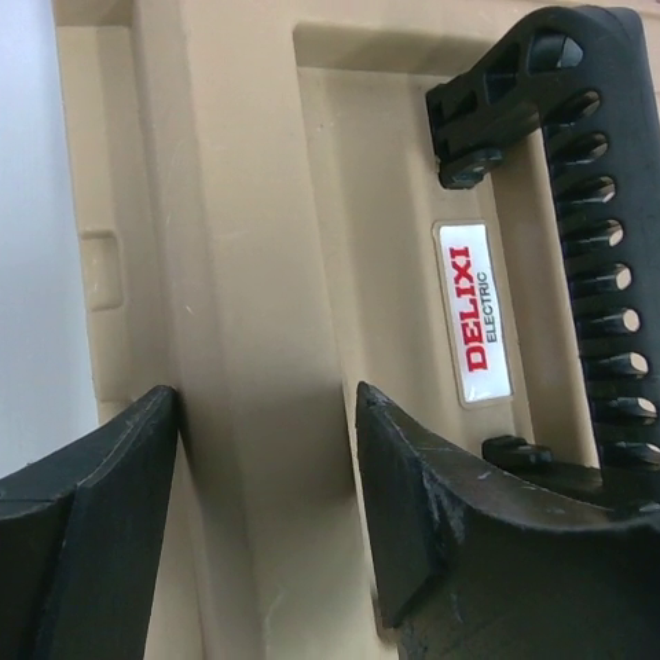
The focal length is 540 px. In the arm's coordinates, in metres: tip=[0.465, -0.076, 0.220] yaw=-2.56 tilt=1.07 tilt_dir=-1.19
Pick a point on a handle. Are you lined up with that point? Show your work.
Handle: pixel (567, 74)
Spot straight below the gripper: (264, 400)
Error right in the picture ≈ 0.079 m
Error up in the picture ≈ 0.091 m
Picture right, in the arm's axes = (cos(yaw), sin(yaw)) = (cos(-2.56), sin(-2.56)) = (-0.836, -0.549)
Picture up, in the arm's axes = (-sin(yaw), cos(yaw)) = (0.549, -0.836)
Move = error right × picture right + error up × picture up = 0.079 × (-0.836, -0.549) + 0.091 × (0.549, -0.836) = (-0.016, -0.119) m
Target = tip + move = (0.465, -0.076) + (-0.016, -0.119) = (0.449, -0.195) m
Distance to move = √((-0.016)² + (-0.119)²) = 0.120 m
Lined up (within 0.02 m)? 0.120 ≥ 0.02, so no
